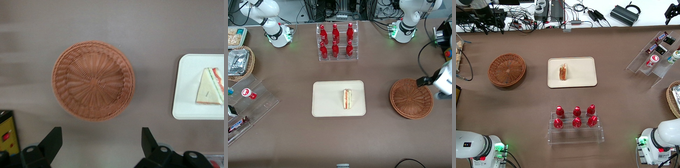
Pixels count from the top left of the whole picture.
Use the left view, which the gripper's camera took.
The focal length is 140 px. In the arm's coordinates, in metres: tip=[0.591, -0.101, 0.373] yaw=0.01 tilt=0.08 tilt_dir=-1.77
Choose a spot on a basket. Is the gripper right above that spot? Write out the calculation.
Basket: at (93, 80)
Going straight down, the gripper lands at: (110, 77)
Gap right in the picture: about -0.065 m
Gap up in the picture: about -0.013 m
Picture right, in the arm's axes = (cos(yaw), sin(yaw)) = (cos(0.01), sin(0.01)) = (1.000, 0.010)
Picture up, in the arm's axes = (-sin(yaw), cos(yaw)) = (-0.010, 1.000)
Move = gap right * picture right + gap up * picture up = -0.065 * (1.000, 0.010) + (-0.013) * (-0.010, 1.000) = (-0.065, -0.014) m
Goal = tip + move = (0.591, -0.101) + (-0.065, -0.014) = (0.526, -0.115) m
Distance to move = sqrt((-0.065)^2 + (-0.014)^2) = 0.066 m
Lined up (within 0.02 m)? 0.066 >= 0.02, so no
